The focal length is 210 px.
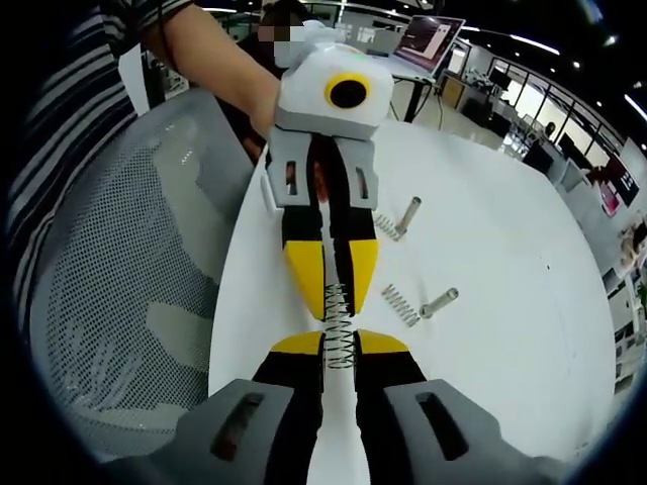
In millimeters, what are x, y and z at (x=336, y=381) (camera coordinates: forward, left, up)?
(166, -4, -130)

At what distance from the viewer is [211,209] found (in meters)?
0.25

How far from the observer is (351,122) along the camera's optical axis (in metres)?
0.13

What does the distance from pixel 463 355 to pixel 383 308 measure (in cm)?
11.6

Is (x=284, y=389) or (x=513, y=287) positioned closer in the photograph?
(x=284, y=389)

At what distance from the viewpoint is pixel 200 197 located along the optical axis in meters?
0.23

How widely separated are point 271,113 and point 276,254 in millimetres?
151

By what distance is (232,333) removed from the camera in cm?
18.0

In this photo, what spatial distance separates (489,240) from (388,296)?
23.0 centimetres

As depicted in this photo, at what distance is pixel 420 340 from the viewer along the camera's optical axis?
0.20 meters

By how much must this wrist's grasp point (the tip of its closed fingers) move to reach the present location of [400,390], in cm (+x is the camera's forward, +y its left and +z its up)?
(-7.4, -1.7, 1.5)

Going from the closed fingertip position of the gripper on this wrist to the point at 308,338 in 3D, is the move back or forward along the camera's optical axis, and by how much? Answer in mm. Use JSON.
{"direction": "back", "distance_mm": 27}

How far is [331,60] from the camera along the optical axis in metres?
0.09

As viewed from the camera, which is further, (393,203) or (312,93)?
(393,203)

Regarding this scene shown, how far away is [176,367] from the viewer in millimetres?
148

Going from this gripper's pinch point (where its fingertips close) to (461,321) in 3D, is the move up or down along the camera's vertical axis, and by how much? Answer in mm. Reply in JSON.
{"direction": "down", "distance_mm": 37}

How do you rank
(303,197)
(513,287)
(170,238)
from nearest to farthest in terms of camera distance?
1. (303,197)
2. (170,238)
3. (513,287)

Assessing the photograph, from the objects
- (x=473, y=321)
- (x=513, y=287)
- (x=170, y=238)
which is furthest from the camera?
(x=513, y=287)

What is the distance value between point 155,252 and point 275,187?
159 mm

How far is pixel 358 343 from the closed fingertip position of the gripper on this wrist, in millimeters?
32

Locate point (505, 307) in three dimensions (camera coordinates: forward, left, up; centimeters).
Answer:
(22.3, -25.2, -9.9)

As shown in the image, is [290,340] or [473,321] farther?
[473,321]

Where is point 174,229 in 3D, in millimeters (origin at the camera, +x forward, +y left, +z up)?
(193, 177, 11)

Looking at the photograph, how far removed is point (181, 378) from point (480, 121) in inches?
224.46

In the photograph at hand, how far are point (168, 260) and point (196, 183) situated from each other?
0.10m

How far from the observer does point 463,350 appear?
188 mm

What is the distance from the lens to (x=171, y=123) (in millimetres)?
174
